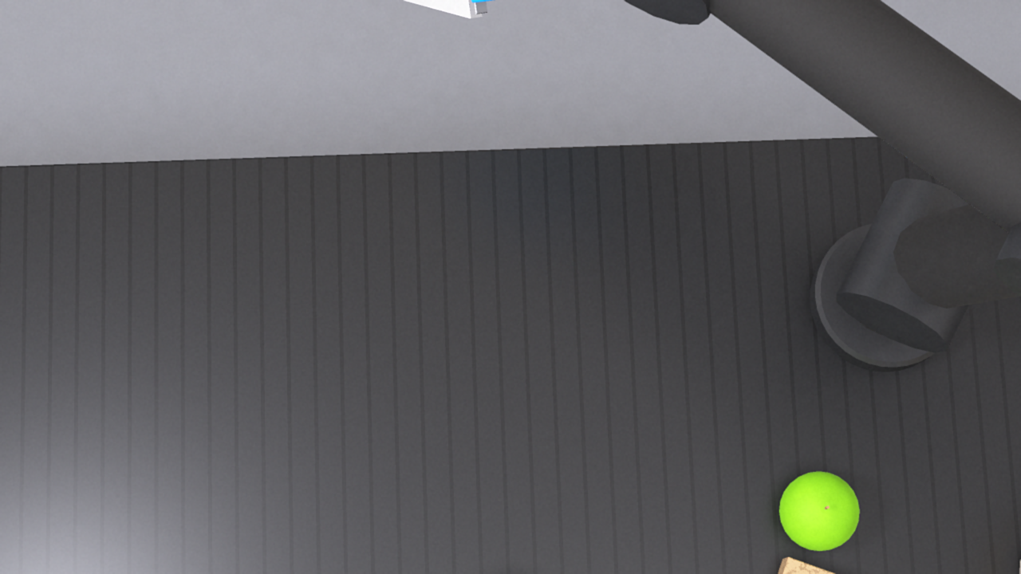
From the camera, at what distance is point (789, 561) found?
5.122ft

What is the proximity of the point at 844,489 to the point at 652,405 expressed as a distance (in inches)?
7.15

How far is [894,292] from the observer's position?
1.442m

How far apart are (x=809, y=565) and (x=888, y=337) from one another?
0.205m

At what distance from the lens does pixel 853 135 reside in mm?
2567

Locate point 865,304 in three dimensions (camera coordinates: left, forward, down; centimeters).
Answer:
(-28.2, 147.3, 1.4)

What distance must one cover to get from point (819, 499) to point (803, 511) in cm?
1.7

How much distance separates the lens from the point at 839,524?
1.543 metres

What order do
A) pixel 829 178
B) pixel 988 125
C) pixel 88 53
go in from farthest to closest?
pixel 88 53, pixel 829 178, pixel 988 125

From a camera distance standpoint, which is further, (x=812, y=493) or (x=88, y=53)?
(x=88, y=53)

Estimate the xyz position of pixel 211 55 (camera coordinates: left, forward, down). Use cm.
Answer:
(41.7, 258.1, -32.3)

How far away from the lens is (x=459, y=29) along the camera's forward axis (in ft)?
8.503

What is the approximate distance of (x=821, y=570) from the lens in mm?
1560

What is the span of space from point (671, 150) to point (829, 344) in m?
0.224

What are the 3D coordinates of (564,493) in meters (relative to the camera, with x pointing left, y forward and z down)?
(-0.047, 1.604, 0.179)

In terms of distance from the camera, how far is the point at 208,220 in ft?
5.410

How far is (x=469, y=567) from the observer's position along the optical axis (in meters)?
1.591

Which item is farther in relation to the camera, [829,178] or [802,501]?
[829,178]

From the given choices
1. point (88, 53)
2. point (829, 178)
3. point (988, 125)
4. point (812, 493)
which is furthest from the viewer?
point (88, 53)

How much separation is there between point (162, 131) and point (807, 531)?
1317mm

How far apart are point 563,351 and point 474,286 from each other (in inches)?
3.87

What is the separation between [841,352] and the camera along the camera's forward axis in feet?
5.291
